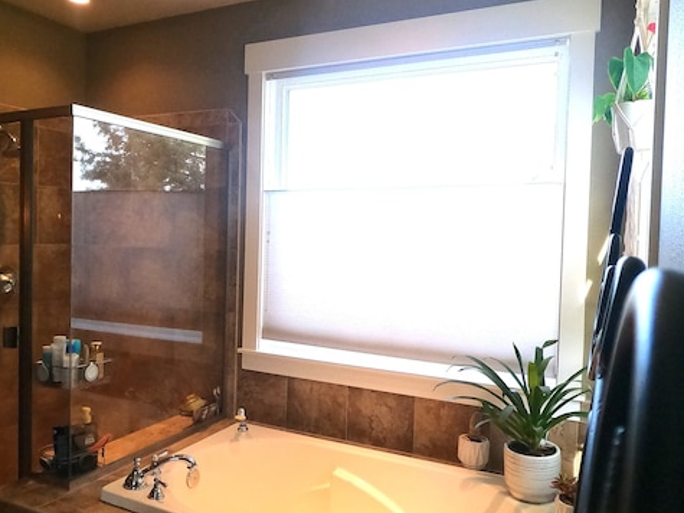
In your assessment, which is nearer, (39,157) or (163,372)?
(39,157)

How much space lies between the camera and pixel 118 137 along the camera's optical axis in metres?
2.42

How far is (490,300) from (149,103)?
212cm

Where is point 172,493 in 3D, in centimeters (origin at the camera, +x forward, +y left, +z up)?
(219, 67, -93)

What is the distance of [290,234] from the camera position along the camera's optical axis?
278 centimetres

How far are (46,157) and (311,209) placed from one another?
1.18 metres

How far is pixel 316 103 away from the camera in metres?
2.75

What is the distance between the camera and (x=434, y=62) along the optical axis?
2.50 metres

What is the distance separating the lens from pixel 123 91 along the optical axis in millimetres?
3191

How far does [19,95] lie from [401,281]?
2.27m

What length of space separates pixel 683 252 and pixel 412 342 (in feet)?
6.28

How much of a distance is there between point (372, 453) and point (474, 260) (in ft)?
3.11

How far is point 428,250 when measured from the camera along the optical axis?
253 cm

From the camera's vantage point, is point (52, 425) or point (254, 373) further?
point (254, 373)

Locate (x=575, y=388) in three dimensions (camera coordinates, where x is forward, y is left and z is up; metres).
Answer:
(2.24, -0.90, -0.51)

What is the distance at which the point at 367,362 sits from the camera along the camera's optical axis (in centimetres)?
263

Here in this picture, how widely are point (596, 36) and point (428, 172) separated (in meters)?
0.82

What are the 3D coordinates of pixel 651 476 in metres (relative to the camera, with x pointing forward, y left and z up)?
(0.23, -0.12, -0.09)

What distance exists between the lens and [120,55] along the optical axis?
3.18 m

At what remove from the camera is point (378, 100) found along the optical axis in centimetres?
261
